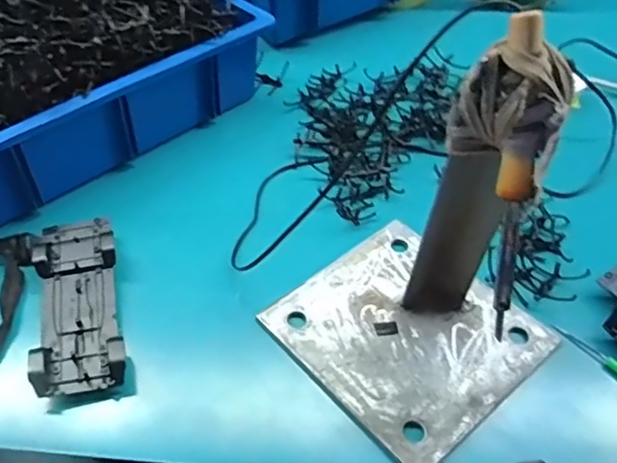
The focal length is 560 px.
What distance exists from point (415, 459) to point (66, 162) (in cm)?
45.6

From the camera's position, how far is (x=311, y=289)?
1.807 feet

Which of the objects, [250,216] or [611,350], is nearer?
[611,350]

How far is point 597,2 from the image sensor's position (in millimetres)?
1004

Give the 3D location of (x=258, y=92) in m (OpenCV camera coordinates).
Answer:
(-0.072, -0.193, 0.787)

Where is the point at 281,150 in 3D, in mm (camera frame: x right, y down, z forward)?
(-36, -99, 692)

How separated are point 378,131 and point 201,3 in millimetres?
261

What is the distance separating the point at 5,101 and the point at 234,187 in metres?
0.259

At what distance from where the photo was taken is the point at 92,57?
57.7 cm

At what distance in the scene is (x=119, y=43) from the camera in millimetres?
589

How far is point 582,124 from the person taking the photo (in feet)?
2.535

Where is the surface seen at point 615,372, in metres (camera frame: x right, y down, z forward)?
(0.263, 0.123, 0.516)

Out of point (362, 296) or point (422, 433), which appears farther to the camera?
point (362, 296)

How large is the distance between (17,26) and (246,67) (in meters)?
0.280

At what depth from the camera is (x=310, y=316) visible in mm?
528

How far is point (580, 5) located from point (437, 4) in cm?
22.7

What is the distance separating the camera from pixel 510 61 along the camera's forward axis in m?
0.365

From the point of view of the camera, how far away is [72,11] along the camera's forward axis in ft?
2.019

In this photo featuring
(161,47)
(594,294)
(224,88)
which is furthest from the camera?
(224,88)

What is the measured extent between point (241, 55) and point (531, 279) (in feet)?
1.397

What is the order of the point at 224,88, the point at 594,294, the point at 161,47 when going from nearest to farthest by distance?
the point at 594,294 → the point at 161,47 → the point at 224,88

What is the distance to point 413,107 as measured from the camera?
73.4cm

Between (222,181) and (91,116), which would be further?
(222,181)
